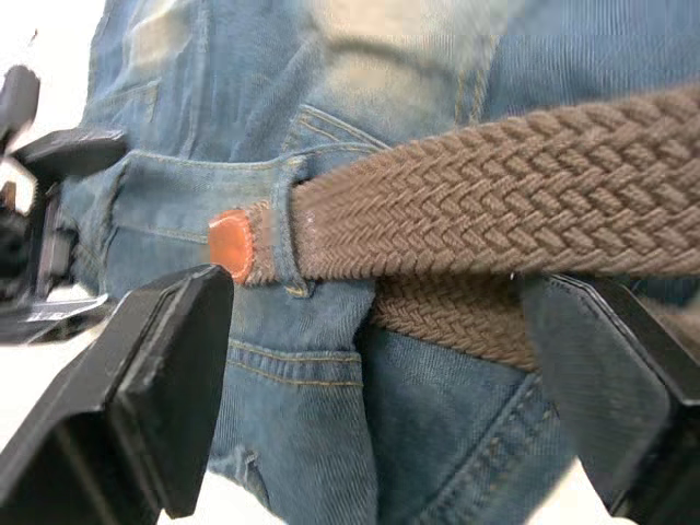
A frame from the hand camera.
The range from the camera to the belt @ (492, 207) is 85 millimeters.
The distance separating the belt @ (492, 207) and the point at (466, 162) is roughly 12 millimeters.
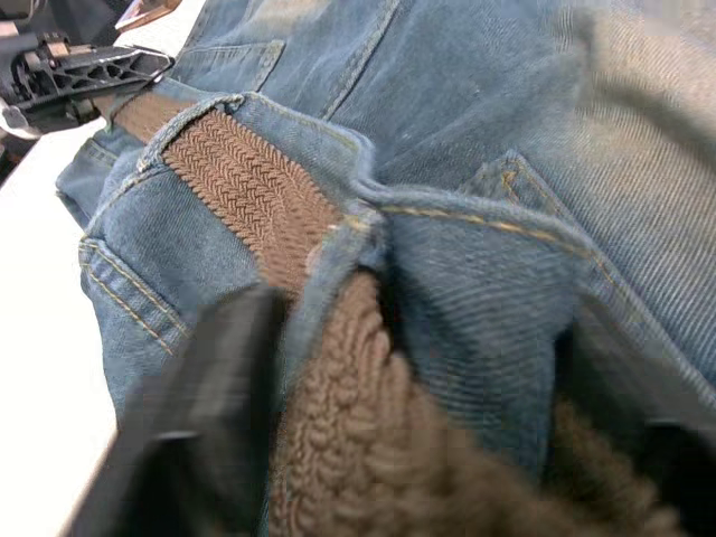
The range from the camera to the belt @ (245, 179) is 122 millimeters.
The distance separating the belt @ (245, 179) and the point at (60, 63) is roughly 173 millimeters.
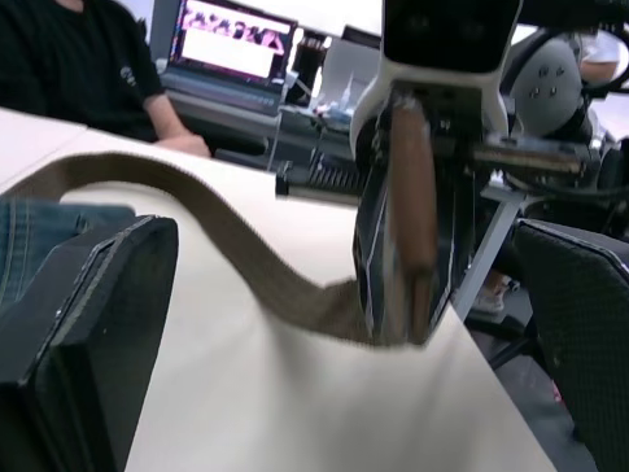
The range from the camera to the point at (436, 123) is 184 millimeters.
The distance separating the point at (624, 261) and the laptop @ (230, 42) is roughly 1451 millimeters.
